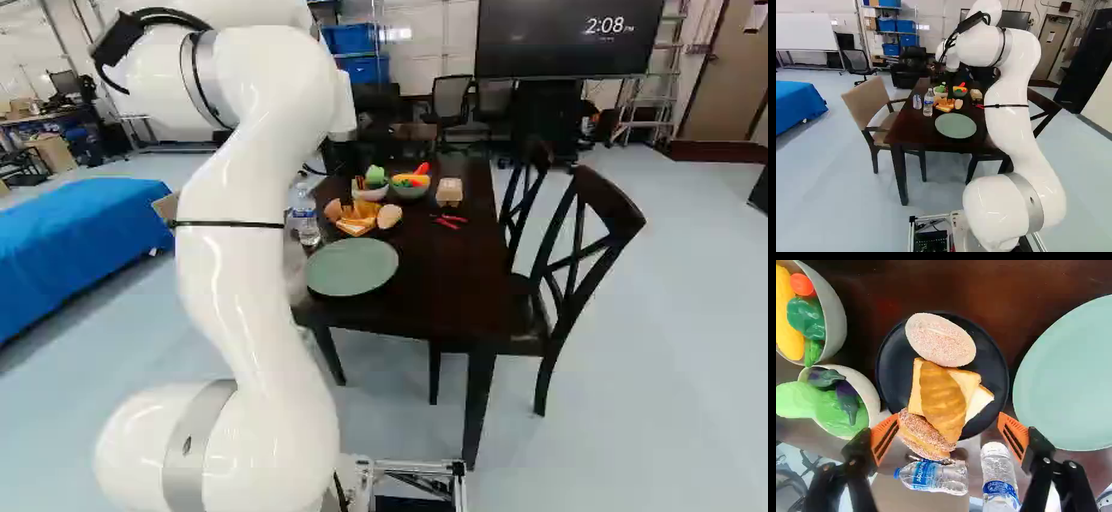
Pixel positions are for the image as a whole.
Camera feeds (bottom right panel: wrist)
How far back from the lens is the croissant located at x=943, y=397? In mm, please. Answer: 173
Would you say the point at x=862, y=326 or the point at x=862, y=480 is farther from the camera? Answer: point at x=862, y=326
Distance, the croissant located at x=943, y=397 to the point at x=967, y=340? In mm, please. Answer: 86
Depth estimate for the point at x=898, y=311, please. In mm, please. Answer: 213
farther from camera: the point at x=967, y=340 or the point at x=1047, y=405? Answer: point at x=1047, y=405
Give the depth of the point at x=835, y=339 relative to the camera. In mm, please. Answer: 206
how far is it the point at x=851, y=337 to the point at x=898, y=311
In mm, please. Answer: 118
